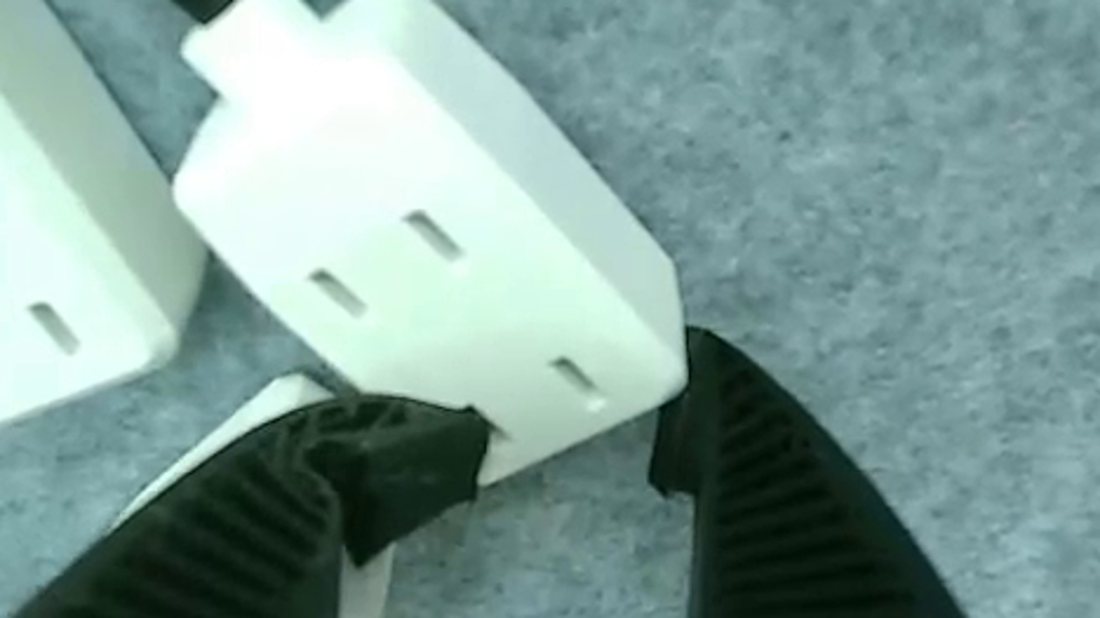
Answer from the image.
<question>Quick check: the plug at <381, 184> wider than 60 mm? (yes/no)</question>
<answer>no</answer>
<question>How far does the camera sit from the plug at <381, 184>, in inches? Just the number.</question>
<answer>4.8</answer>
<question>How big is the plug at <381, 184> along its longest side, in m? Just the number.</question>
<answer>0.070</answer>
